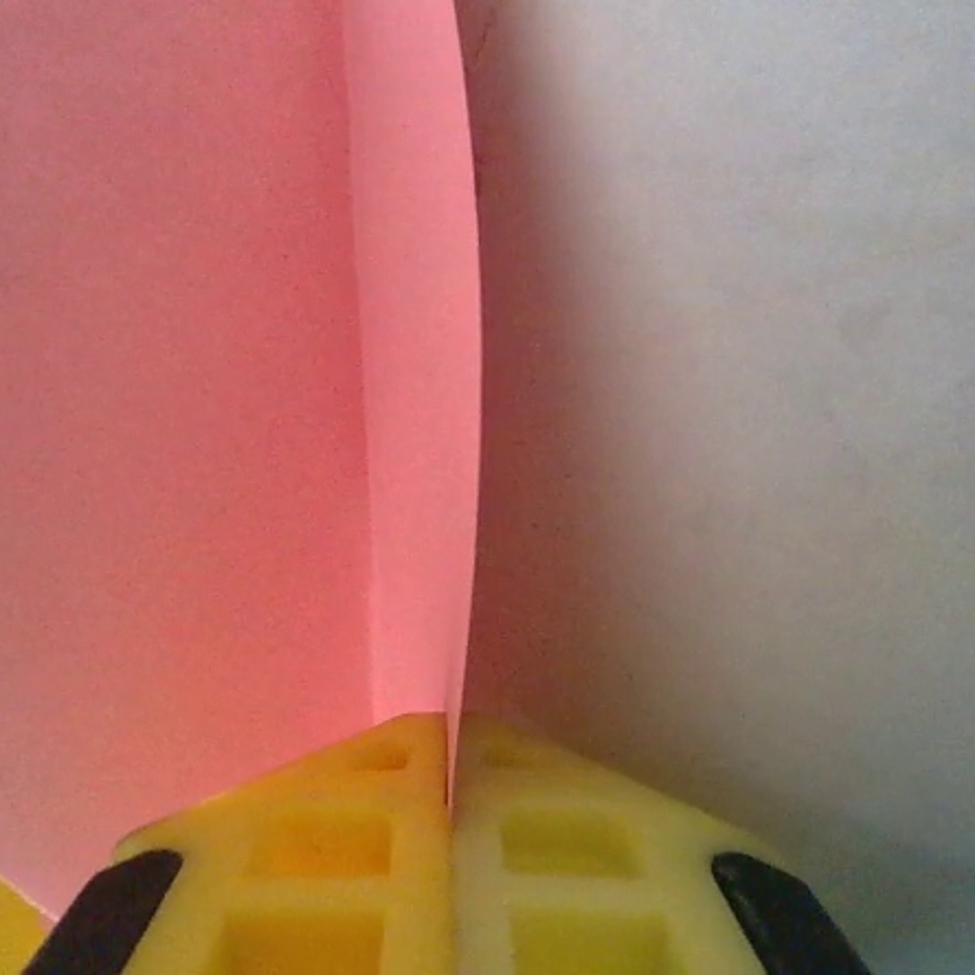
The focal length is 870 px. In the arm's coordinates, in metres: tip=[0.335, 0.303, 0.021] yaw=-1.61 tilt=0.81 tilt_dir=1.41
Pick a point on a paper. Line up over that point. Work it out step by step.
Paper: at (110, 277)
Where the gripper would land: (496, 724)
Offset right in the picture ≈ -0.035 m
Offset up in the picture ≈ 0.050 m
Picture right, in the arm's axes = (cos(yaw), sin(yaw)) = (cos(-1.61), sin(-1.61)) = (-0.039, -0.999)
Picture up, in the arm's axes = (-sin(yaw), cos(yaw)) = (0.999, -0.039)
Move = offset right · picture right + offset up · picture up = -0.035 · (-0.039, -0.999) + 0.050 · (0.999, -0.039) = (0.051, 0.033) m
Goal = tip + move = (0.335, 0.303) + (0.051, 0.033) = (0.386, 0.336) m
Length of the move = √(0.051² + 0.033²) = 0.061 m
Lined up to begin with (within 0.02 m)? 0.061 ≥ 0.02, so no
